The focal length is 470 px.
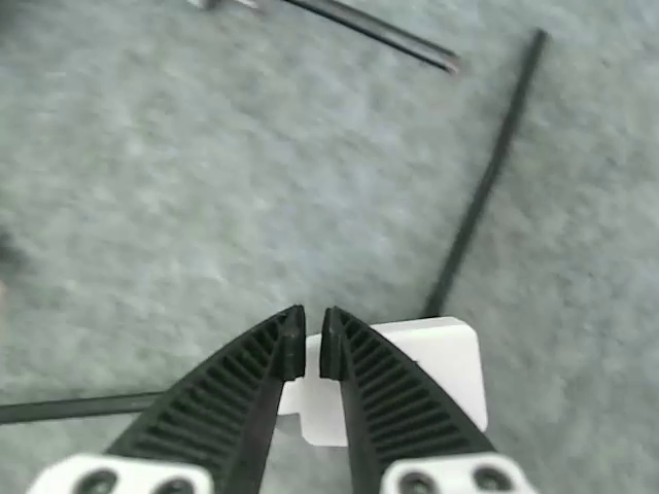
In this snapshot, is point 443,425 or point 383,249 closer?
point 443,425

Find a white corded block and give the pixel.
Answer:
(443, 365)

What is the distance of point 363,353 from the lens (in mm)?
111

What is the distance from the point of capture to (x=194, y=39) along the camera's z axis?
0.148m

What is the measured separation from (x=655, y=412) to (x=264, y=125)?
0.170m

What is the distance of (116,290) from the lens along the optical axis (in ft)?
0.480

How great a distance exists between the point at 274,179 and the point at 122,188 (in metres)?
0.047

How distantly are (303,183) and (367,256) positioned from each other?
0.032 meters

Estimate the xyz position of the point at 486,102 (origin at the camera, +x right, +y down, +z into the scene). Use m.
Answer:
(0.055, -0.048, 0.159)

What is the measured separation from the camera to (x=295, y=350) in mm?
118

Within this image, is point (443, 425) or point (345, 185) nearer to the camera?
point (443, 425)

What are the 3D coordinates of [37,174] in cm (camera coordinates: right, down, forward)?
(-8.8, -2.1, 14.3)

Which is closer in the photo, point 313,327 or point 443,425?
point 443,425

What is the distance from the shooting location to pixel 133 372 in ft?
0.482

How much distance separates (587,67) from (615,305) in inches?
3.30

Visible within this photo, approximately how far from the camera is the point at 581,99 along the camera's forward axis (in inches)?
6.42

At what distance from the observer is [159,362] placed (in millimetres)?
148

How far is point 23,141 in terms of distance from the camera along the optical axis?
0.469ft
